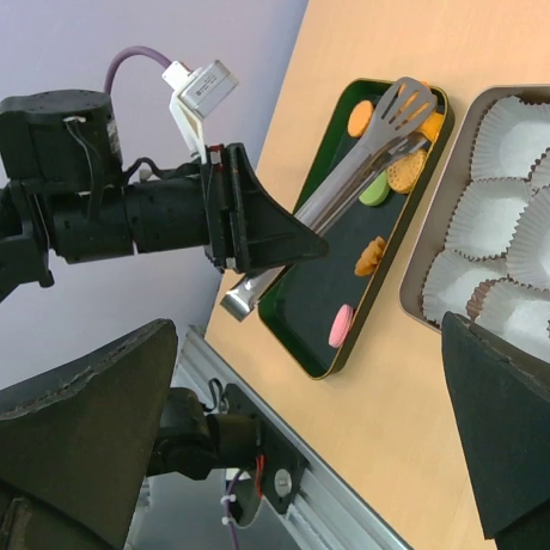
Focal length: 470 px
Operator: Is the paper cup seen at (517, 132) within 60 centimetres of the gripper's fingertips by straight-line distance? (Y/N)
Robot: Y
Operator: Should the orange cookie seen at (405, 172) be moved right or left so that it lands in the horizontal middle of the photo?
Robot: Left
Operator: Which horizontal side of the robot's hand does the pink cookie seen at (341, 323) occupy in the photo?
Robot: Right
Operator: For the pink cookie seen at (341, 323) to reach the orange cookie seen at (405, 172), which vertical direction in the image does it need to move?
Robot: Up
